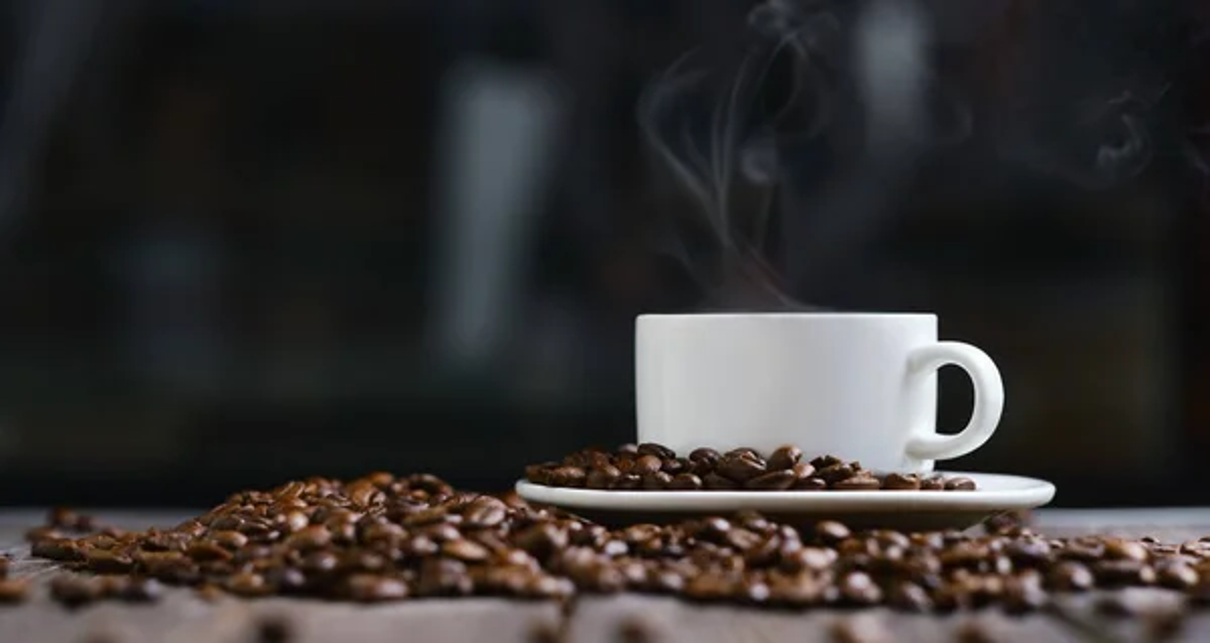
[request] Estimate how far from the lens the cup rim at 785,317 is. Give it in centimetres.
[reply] 70.8
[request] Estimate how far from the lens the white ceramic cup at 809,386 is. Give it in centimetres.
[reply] 70.9
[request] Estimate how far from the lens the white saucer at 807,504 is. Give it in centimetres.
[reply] 65.7
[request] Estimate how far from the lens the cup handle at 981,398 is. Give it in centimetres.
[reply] 71.7
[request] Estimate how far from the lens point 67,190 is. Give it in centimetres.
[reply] 94.4
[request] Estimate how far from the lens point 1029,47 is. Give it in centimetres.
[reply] 94.3
